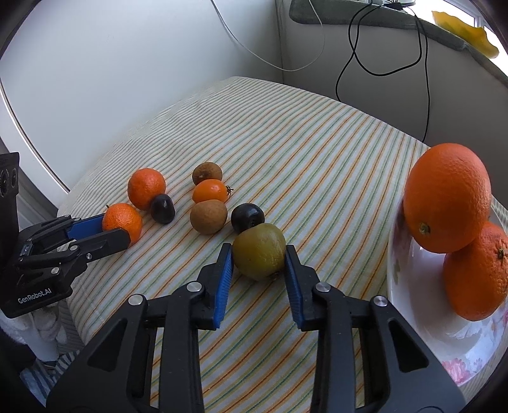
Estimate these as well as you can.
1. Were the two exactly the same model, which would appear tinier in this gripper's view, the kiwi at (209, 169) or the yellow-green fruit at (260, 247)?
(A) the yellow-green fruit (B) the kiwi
B
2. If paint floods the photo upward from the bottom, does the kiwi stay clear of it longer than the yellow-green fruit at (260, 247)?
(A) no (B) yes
B
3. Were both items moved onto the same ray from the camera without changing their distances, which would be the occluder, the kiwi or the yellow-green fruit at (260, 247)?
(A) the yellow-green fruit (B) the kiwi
A
